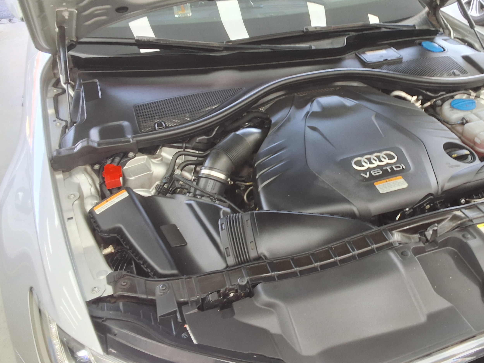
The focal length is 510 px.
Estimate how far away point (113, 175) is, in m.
1.217
